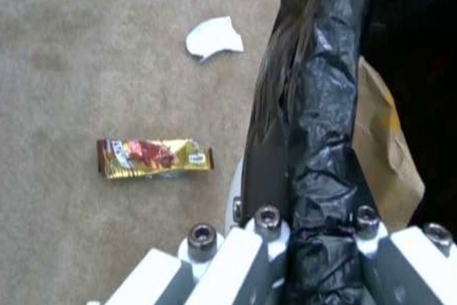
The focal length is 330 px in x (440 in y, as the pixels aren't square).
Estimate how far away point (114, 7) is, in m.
0.702
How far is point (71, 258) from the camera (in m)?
0.487
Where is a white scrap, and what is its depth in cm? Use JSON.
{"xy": [214, 35], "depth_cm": 76.6}
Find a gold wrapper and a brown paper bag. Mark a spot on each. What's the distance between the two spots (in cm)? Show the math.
Gold wrapper: pixel (154, 158), depth ~ 58.4 cm
Brown paper bag: pixel (383, 158), depth ~ 19.9 cm
Gap in the image plane ~ 27.2 cm
Depth gap = 58.4 - 19.9 = 38.5 cm
Straight-line distance = sqrt(gap in the image plane**2 + depth gap**2) = sqrt(27.2**2 + 38.5**2) = 47.1 cm
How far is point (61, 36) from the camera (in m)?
0.623
